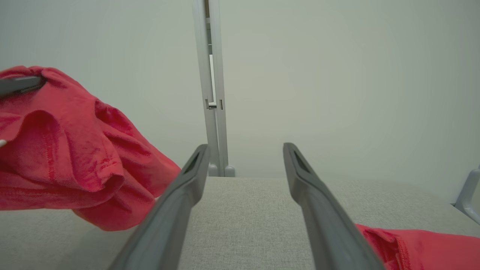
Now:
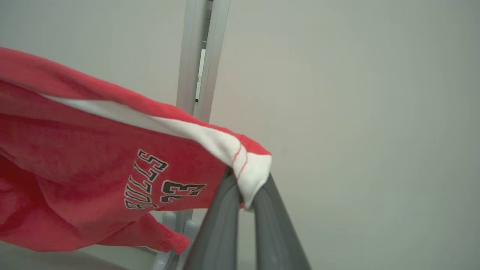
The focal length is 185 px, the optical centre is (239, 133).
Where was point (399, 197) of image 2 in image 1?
[372, 109]
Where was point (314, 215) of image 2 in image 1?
[318, 140]
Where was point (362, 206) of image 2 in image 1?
[349, 123]
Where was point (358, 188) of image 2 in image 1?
[341, 110]
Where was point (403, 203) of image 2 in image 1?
[376, 112]
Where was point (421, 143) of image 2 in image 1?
[372, 67]
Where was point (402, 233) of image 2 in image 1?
[386, 136]
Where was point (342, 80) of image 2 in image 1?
[307, 42]
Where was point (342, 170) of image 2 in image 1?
[326, 101]
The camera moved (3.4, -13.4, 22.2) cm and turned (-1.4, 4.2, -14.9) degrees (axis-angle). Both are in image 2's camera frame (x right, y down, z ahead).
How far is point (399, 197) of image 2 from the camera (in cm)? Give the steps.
Same point in image 1: (372, 109)
Lens distortion: small
Corrected for the turn = (372, 109) rotated by (1.4, -4.2, 14.9) degrees = (355, 137)
Disparity in y = 137 - 197 = -60 px
Pixels from centre = 137 - 133 = 4 px
Depth = (focal length * move down - pixels from centre * move ahead) / disparity = (185 * (-13.4) - 4 * 22.2) / (-60) = (-2479 - 88.8) / (-60) = -2567.8 / (-60) = 42.8 cm
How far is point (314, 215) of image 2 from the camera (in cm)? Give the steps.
Same point in image 1: (318, 140)
Lens distortion: small
Corrected for the turn = (318, 140) rotated by (1.4, -4.2, 14.9) degrees = (299, 153)
Disparity in y = 153 - 215 = -62 px
Pixels from centre = 153 - 133 = 20 px
Depth = (focal length * move down - pixels from centre * move ahead) / disparity = (185 * (-13.4) - 20 * 22.2) / (-62) = (-2479 - 444) / (-62) = -2923 / (-62) = 47.1 cm
